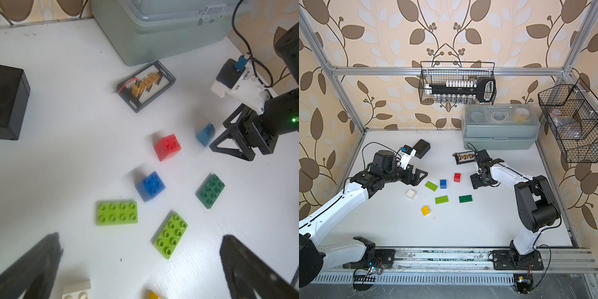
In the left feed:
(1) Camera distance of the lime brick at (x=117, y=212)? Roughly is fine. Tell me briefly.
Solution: Measured from the camera, the lime brick at (x=117, y=212) is 0.26 m away.
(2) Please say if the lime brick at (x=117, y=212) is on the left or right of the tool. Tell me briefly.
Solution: Relative to the end effector, the lime brick at (x=117, y=212) falls on the left.
